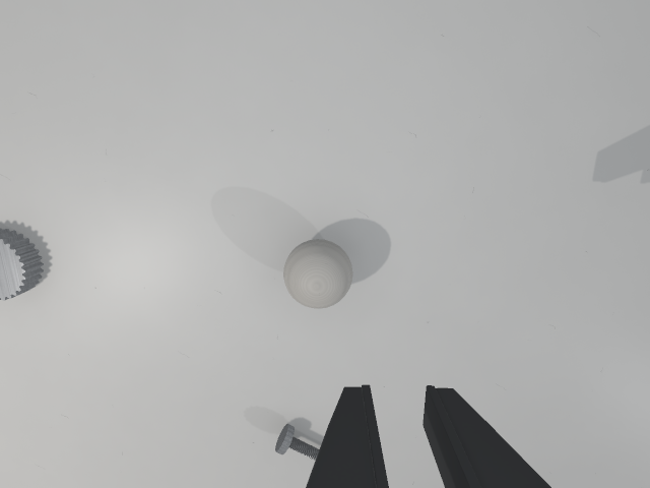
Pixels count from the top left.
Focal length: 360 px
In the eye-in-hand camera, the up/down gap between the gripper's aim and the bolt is 13.1 centimetres down.
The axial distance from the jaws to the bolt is 12.5 centimetres.
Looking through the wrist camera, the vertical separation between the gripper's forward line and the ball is 0.6 centimetres up.
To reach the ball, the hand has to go left.
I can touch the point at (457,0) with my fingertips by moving 5.1 centimetres to the right, 14.8 centimetres up and 13.2 centimetres forward.
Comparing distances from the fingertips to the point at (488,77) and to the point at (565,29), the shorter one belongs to the point at (488,77).
